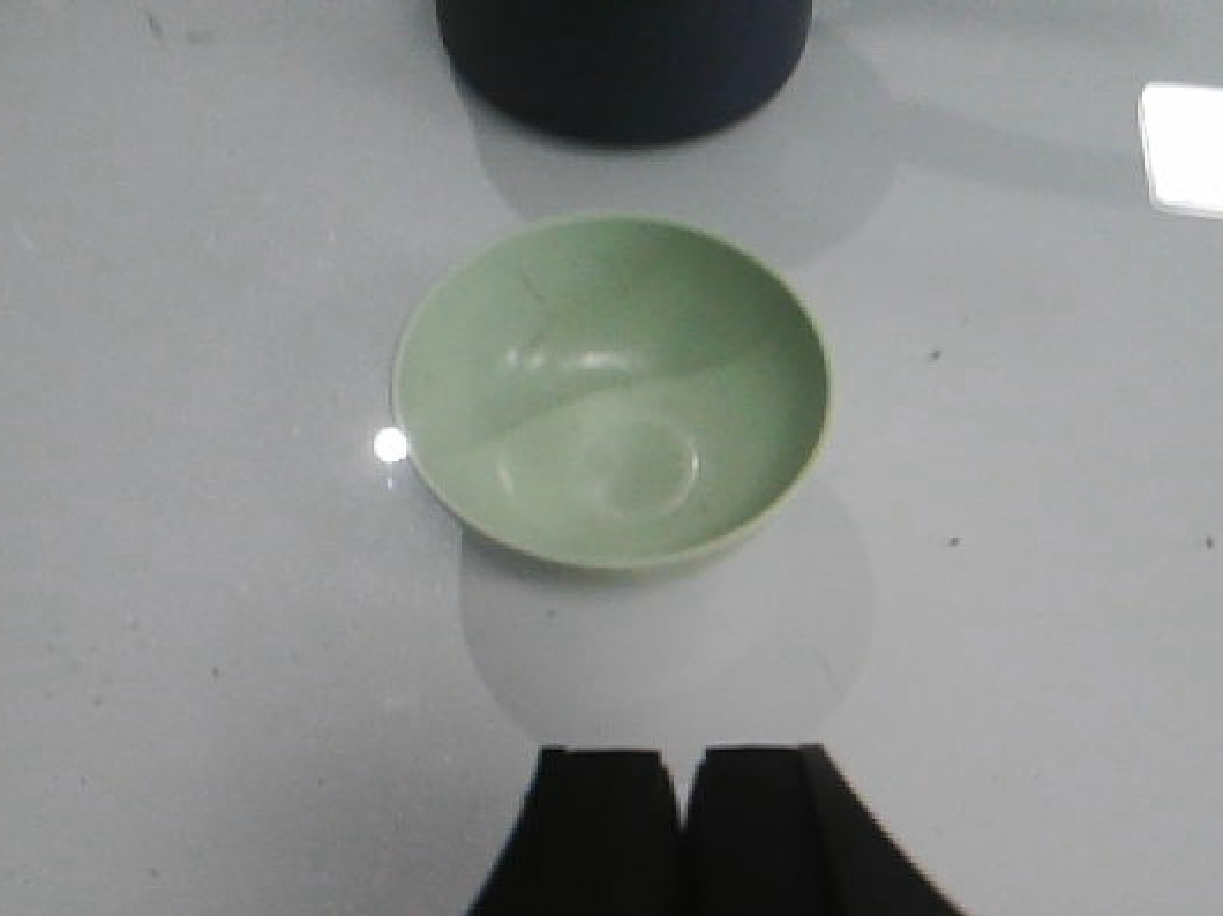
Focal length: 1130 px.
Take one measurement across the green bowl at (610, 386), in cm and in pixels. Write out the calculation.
Physical span ≈ 13.9 cm
Opposite edges: (395, 393), (829, 393)
Span in pixels = 829 − 395 = 434 px
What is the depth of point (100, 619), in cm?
36.5
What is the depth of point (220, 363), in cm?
41.5
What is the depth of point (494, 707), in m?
0.36
